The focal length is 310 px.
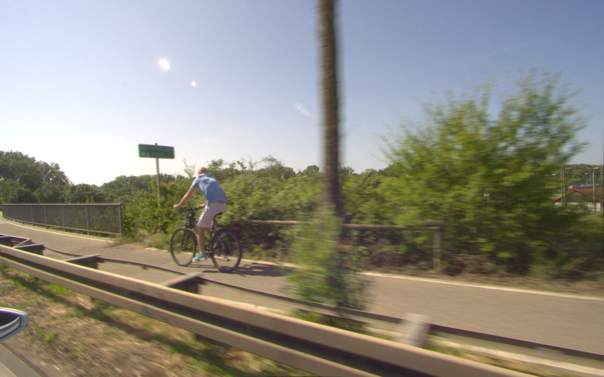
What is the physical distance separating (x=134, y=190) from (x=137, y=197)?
394 mm

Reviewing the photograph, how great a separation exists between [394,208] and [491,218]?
197 centimetres

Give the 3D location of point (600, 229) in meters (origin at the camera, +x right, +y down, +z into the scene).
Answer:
(4.72, 0.54, 4.90)

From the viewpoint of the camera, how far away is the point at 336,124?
2419 mm

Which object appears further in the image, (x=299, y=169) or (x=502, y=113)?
(x=299, y=169)

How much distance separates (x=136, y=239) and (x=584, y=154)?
9756mm

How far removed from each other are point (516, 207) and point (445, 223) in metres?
0.98

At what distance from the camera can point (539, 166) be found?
4.54 metres

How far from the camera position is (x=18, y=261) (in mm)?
4375

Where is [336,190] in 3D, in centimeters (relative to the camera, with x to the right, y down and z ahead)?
(27, -3, 242)

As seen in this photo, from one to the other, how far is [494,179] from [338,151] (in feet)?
11.5

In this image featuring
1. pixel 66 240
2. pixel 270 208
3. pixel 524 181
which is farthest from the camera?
pixel 66 240

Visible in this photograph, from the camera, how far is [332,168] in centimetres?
243

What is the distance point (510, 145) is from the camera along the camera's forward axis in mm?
4837

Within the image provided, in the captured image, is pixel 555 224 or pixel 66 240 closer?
pixel 555 224

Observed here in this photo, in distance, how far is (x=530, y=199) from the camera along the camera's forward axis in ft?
14.0

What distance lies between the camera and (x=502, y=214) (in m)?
4.83

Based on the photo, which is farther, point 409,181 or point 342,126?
point 409,181

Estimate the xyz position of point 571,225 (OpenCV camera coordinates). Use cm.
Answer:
(372, 41, 427)

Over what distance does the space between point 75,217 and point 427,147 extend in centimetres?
1186

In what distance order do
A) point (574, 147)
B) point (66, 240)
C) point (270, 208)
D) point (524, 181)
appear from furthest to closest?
point (66, 240) > point (270, 208) > point (574, 147) > point (524, 181)

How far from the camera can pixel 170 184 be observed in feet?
30.0

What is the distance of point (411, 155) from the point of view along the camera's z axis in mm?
5682
